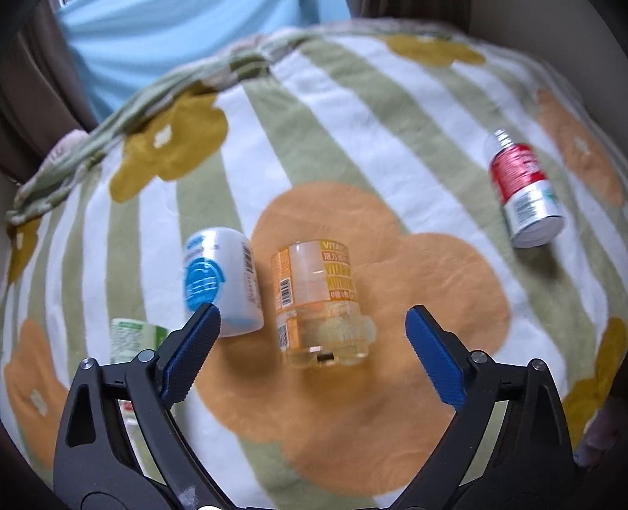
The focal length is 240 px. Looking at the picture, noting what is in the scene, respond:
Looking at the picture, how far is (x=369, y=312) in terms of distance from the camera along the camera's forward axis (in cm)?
17.7

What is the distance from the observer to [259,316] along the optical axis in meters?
0.166

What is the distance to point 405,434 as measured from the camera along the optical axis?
126mm

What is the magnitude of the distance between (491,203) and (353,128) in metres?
0.179

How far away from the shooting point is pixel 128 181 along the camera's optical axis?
29.2 cm

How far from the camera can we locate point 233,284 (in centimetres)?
15.9

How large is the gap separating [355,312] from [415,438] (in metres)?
0.112

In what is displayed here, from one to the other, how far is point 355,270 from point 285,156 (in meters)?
0.151

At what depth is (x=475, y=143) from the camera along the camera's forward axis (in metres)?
0.237

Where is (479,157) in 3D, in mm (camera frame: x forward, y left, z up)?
(228, -197, 104)

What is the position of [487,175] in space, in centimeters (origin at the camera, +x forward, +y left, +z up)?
(21.6, -19.6, 7.7)

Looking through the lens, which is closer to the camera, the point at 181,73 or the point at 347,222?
the point at 347,222

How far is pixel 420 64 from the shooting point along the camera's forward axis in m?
0.306

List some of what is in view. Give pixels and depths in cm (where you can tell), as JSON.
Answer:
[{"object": "blue label", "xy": [203, 280], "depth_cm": 15.1}, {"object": "green-labelled cup", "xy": [131, 339], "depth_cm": 14.1}, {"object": "red-labelled cup", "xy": [524, 188]}, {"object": "orange label", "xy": [320, 304], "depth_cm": 14.0}]

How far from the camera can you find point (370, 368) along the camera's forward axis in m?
0.157

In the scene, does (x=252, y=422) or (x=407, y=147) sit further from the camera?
(x=407, y=147)

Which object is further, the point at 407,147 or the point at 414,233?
the point at 407,147

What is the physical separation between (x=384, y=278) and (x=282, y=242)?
0.094 metres
